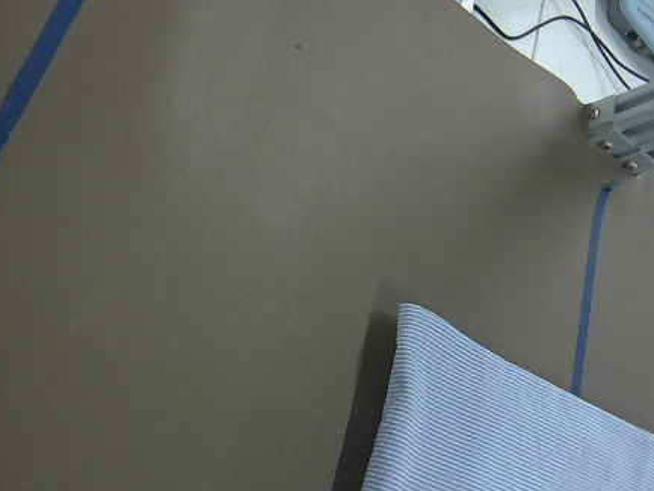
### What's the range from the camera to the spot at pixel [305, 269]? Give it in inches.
15.1 in

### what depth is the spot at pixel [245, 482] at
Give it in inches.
13.2 in

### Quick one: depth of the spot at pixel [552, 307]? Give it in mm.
499 mm

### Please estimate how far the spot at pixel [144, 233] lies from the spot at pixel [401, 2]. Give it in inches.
10.0 in

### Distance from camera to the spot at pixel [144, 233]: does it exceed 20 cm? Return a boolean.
true

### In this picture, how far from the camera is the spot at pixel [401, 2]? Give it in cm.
47.7 cm

